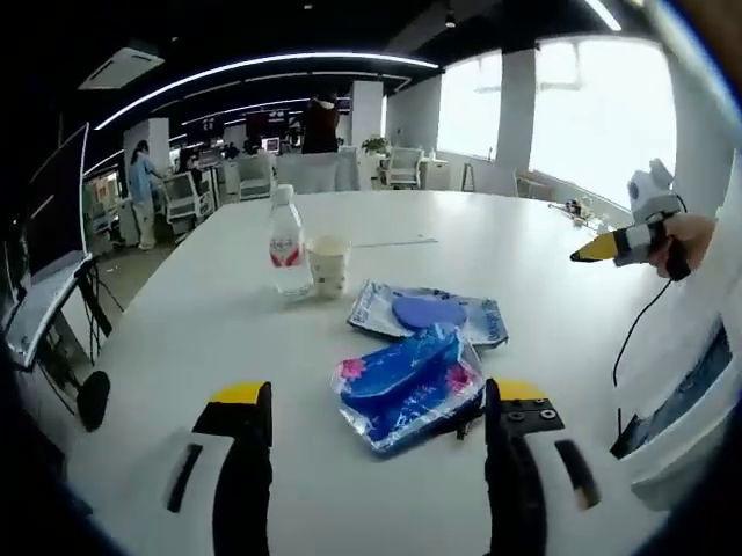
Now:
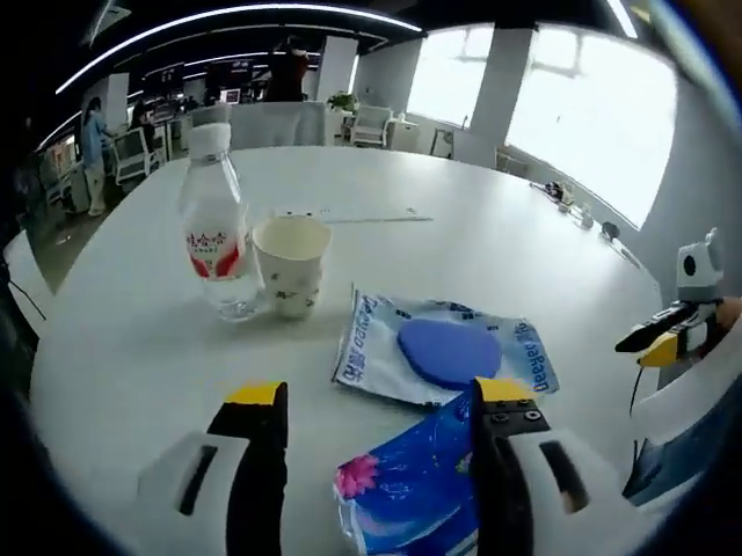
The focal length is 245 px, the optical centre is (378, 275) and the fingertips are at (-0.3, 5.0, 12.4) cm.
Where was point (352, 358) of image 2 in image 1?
[360, 312]
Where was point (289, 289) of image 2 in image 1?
[326, 275]
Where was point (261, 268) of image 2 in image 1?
[310, 264]
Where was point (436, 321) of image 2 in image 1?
[421, 299]
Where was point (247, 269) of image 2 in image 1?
[302, 263]
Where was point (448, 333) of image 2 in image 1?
[428, 305]
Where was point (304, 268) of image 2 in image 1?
[333, 261]
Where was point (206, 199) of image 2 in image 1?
[282, 224]
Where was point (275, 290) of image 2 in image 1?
[318, 277]
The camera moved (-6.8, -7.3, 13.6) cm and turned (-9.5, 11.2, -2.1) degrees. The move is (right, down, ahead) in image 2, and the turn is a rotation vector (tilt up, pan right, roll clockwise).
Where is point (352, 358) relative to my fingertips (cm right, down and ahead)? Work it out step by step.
In image 1: (360, 312)
Lens distortion: small
With the camera's turn undone = (360, 312) rotated by (9.5, -11.2, 2.1) degrees = (310, 270)
Parallax in y = 270 − 358 = -88 px
Pixels from centre = 270 − 275 = -5 px
Depth = (focal length × move down − pixels from centre × move ahead) / parallax = (245 × (-7.3) − (-5) × 13.6) / (-88) = (-1788.5 − (-68)) / (-88) = -1720.5 / (-88) = 19.6 cm
Right of the camera ≈ -2.2 cm
Down from the camera ≈ 6.9 cm
From the fingertips = (right, down, depth) − fingertips = (-2.2, 6.9, 19.6) − (-0.3, 5.0, 12.4) = (-1.9, 1.9, 7.2) cm
If I closed now, would that point be between the fingertips? no
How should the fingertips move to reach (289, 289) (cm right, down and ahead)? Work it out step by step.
In image 1: (326, 275)
Lens distortion: small
With the camera's turn undone = (326, 275) rotated by (9.5, -11.2, 2.1) degrees = (273, 230)
Parallax in y = 230 − 289 = -59 px
Pixels from centre = 230 − 275 = -45 px
Depth = (focal length × move down − pixels from centre × move ahead) / parallax = (245 × (-7.3) − (-45) × 13.6) / (-59) = (-1788.5 − (-612)) / (-59) = -1176.5 / (-59) = 19.9 cm
Right of the camera ≈ -7.6 cm
Down from the camera ≈ 1.1 cm
From the fingertips = (right, down, depth) − fingertips = (-7.6, 1.1, 19.9) − (-0.3, 5.0, 12.4) = (-7.3, -3.9, 7.5) cm
If I closed now, would that point be between the fingertips? no
